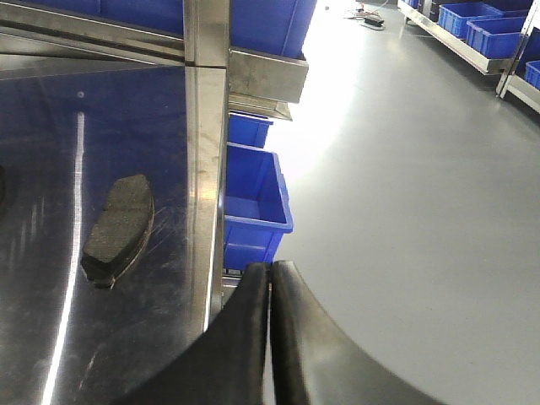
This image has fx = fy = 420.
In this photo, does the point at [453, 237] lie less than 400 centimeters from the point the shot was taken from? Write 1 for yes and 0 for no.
1

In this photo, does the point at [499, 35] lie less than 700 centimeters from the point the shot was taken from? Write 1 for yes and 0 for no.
1

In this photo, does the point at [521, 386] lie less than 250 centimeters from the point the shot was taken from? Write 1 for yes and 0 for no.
1

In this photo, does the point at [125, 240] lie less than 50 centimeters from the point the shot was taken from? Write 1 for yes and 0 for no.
1

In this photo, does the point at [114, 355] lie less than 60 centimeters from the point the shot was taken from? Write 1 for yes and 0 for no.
1

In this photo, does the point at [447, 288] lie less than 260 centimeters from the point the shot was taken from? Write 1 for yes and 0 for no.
1

